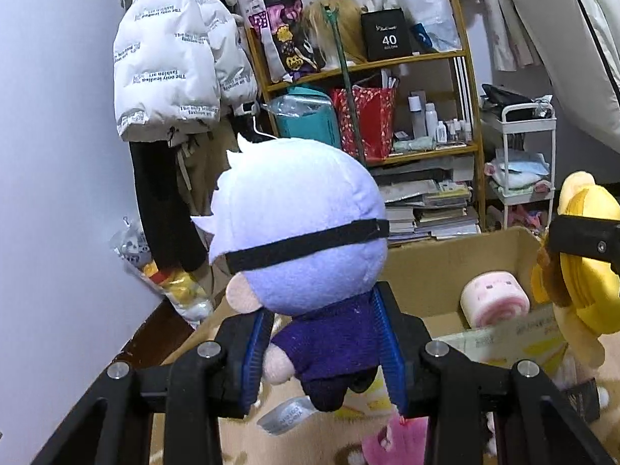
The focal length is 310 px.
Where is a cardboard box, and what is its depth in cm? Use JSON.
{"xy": [453, 265], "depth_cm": 33.8}
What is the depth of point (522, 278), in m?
0.318
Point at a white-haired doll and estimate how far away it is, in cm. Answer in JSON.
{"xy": [299, 255], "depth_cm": 9.2}
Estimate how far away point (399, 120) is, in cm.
111.8
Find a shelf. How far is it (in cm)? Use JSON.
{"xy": [419, 153], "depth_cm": 98.6}
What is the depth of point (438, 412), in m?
0.054
